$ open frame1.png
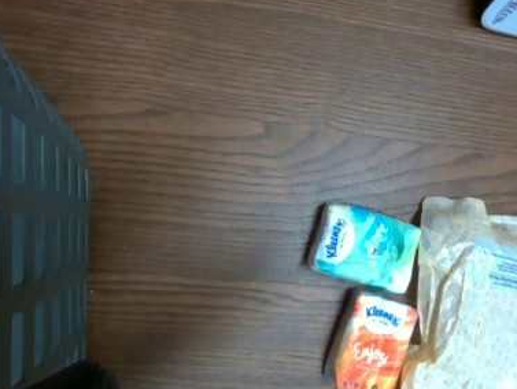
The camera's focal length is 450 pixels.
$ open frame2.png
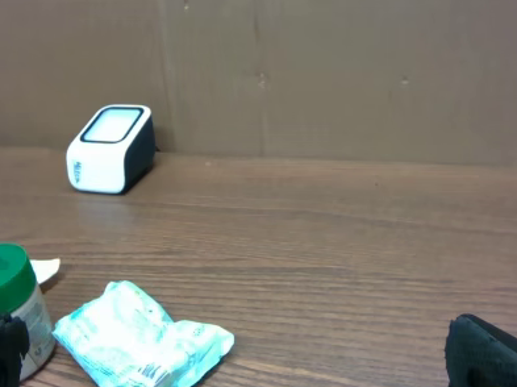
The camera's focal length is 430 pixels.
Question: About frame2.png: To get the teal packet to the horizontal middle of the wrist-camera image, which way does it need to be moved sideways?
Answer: Right

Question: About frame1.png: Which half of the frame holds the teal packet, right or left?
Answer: Right

